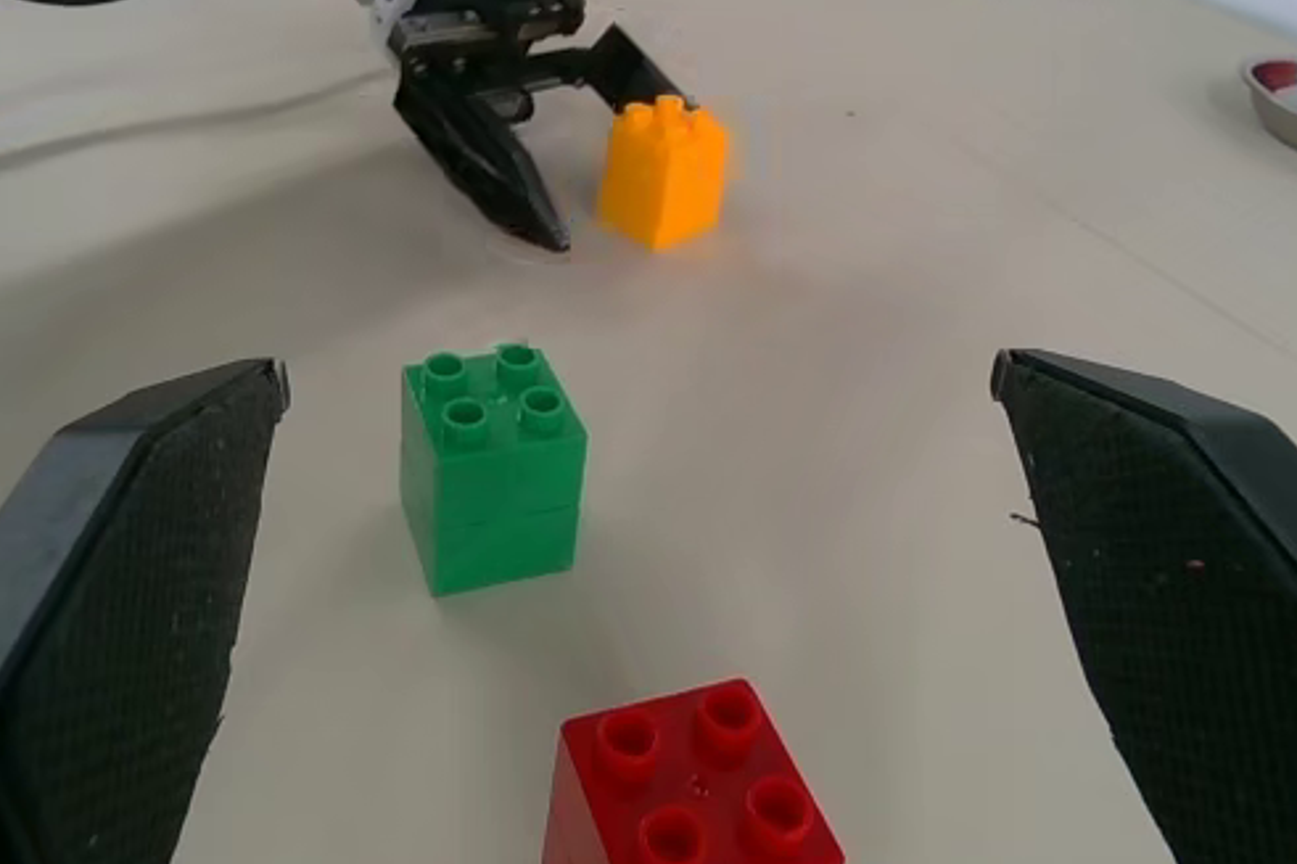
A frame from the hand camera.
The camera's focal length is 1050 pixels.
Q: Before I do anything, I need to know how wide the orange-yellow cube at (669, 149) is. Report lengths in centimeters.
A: Approx. 4.1 centimeters
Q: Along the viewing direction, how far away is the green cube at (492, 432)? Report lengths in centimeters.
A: Approx. 20.8 centimeters
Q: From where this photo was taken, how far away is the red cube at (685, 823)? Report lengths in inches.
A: Approx. 5.4 inches
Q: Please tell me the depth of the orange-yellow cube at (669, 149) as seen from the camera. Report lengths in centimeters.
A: Approx. 33.6 centimeters
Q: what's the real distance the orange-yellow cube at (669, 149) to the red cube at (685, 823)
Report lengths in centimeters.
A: Approx. 23.3 centimeters
